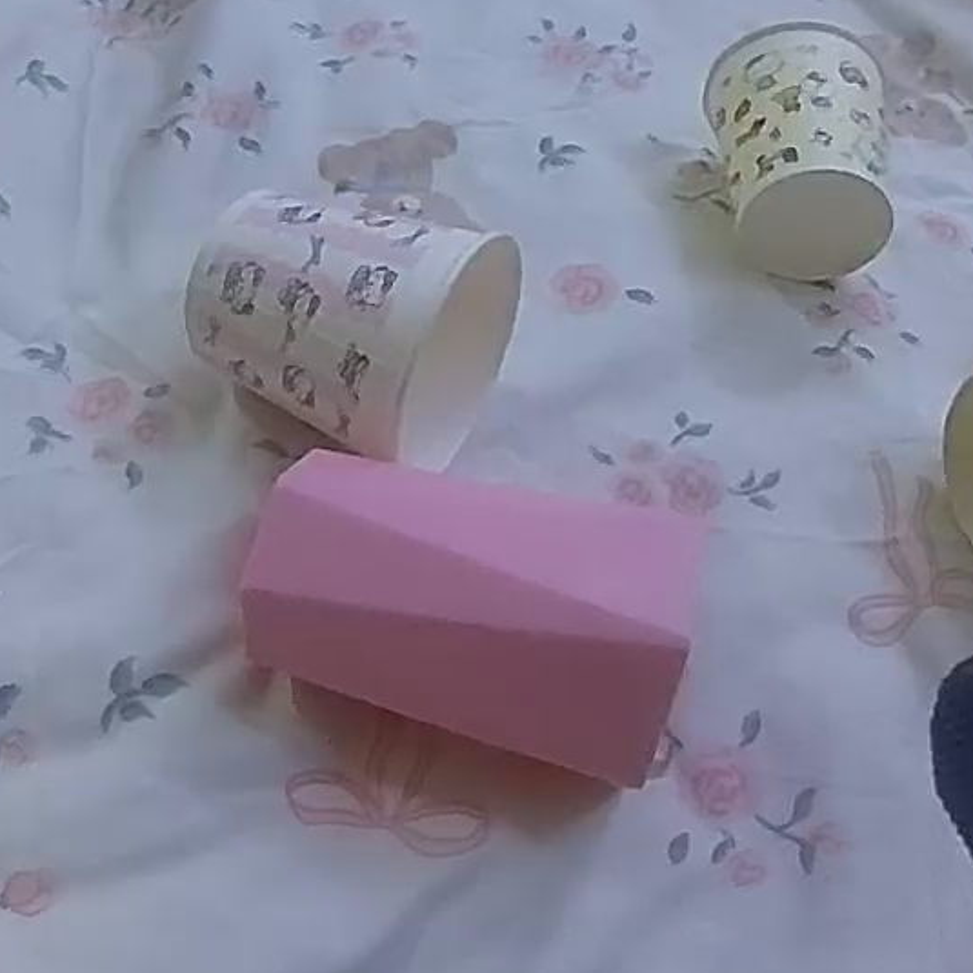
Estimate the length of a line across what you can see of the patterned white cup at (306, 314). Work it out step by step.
True size ≈ 9.0 cm
Endpoints: (188, 286), (501, 361)
Size in pixels = √((501 − 188)² + (361 − 286)²) = 322 px
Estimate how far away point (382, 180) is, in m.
0.387
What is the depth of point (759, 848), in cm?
24.9
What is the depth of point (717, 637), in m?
0.290
